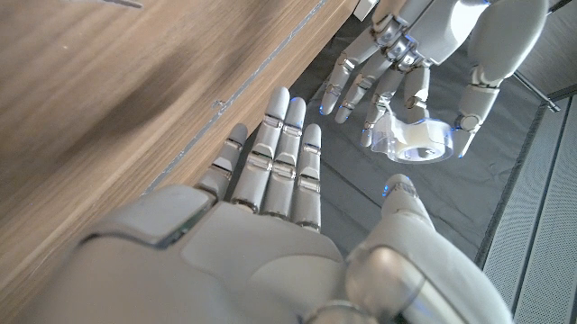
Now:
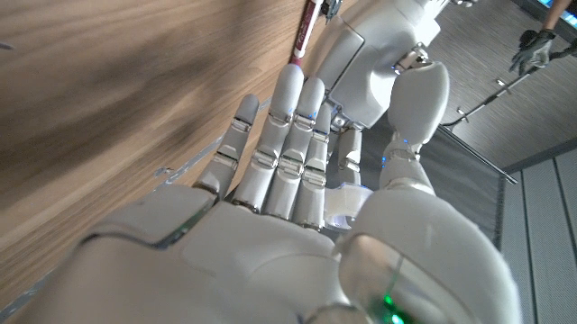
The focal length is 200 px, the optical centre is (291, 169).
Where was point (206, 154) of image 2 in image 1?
[246, 87]
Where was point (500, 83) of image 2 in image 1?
out of view
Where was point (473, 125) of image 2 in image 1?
hidden
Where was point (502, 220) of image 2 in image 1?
[528, 150]
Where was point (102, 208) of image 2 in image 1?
[180, 135]
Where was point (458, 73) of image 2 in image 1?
out of view
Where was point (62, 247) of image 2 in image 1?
[159, 164]
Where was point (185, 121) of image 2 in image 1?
[234, 56]
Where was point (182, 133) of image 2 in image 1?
[232, 68]
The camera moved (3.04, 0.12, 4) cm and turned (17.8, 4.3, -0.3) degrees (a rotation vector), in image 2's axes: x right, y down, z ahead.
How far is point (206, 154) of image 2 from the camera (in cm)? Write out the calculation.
Match in image 1: (246, 87)
Lens distortion: small, but non-square pixels can throw off triangulation
Depth by eye: about 30.7 cm
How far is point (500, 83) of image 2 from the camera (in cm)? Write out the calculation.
Match in image 1: out of view, so can't triangulate
Depth by eye: about 144.3 cm
